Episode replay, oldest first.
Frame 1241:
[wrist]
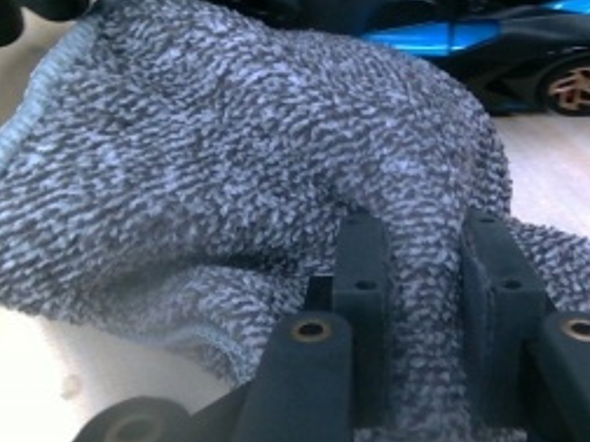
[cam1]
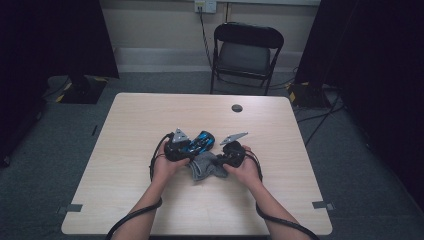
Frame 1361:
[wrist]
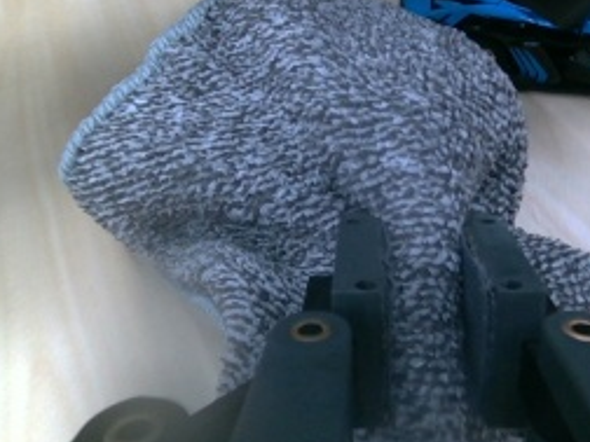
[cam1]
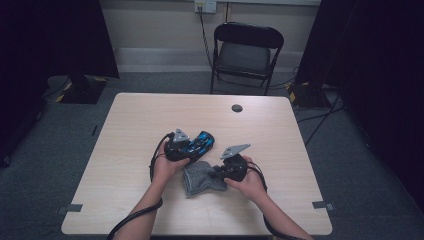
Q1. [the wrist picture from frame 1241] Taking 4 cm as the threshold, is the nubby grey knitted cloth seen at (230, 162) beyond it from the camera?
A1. Yes

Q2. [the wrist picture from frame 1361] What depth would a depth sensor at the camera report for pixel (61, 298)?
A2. 17.7 cm

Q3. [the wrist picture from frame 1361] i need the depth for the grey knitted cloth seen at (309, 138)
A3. 9.7 cm

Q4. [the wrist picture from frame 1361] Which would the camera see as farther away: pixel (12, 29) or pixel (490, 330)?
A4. Pixel (12, 29)

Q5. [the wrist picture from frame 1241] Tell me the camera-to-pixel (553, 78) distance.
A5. 11.8 cm

